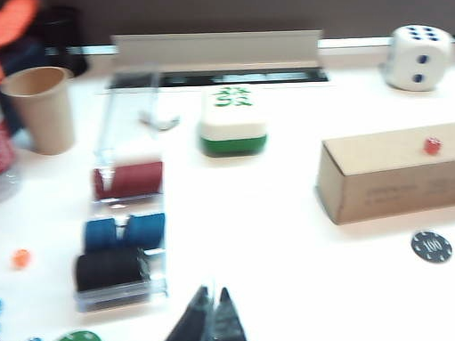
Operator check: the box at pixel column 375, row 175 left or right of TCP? Confirmed: right.
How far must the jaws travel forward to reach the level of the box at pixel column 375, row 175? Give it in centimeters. About 26.6 centimeters along the axis.
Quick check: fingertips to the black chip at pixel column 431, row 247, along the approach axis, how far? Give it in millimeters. Roughly 237 millimeters ahead of the tips.
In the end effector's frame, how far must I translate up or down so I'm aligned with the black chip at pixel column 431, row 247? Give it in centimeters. The gripper should go 20.5 centimeters down.
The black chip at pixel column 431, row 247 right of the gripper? yep
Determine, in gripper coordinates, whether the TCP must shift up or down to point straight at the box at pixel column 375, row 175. Go down.
